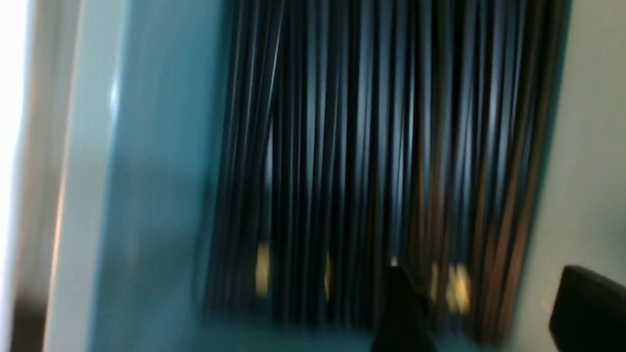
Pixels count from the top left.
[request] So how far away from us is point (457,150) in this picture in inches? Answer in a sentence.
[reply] That's 8.3 inches.
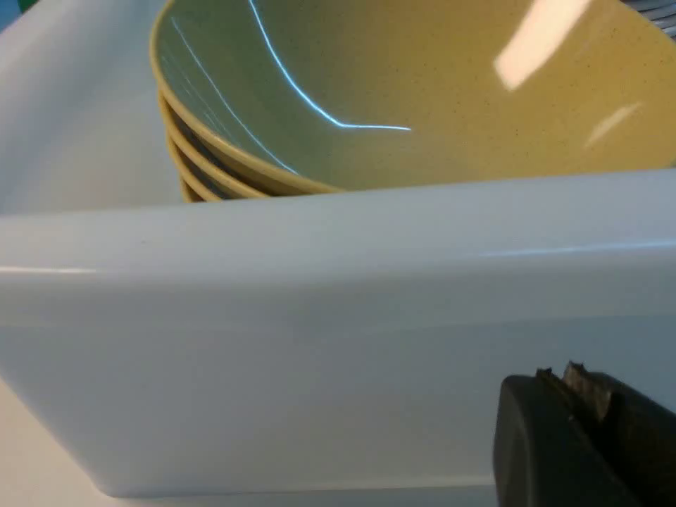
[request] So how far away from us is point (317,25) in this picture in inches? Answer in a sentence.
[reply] That's 13.1 inches.
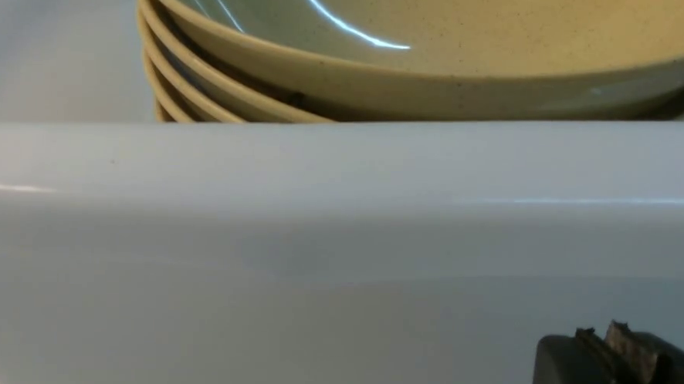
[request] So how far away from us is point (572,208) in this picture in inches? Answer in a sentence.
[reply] That's 5.3 inches.
